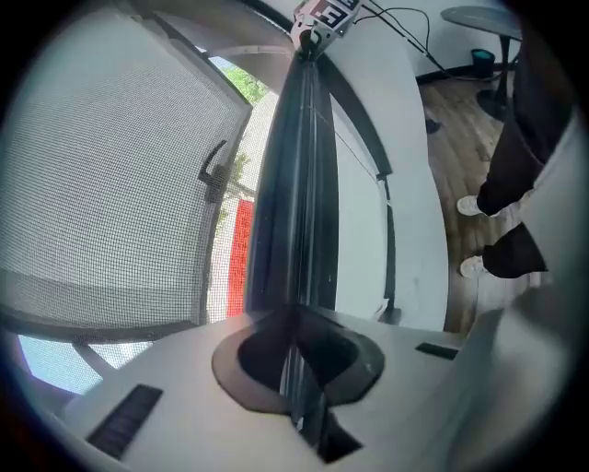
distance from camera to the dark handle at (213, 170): 341mm
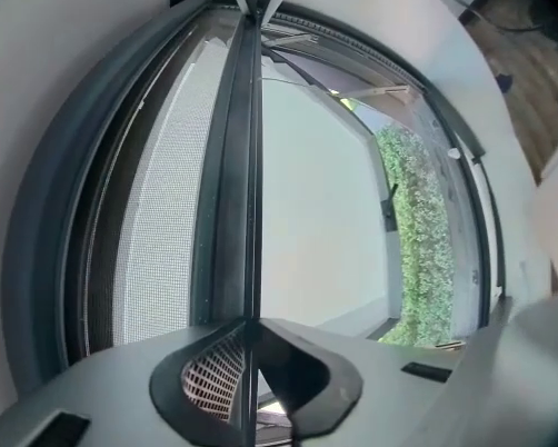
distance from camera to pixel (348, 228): 435mm
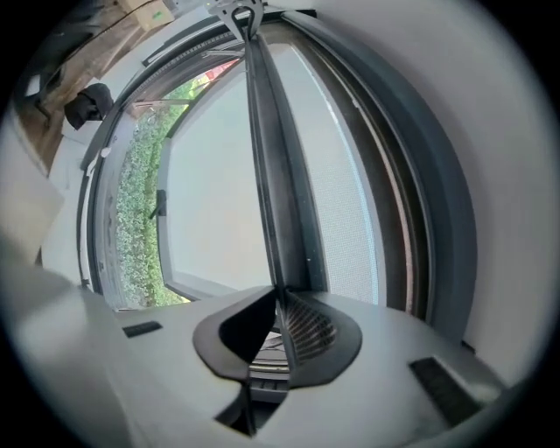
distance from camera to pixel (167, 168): 525mm
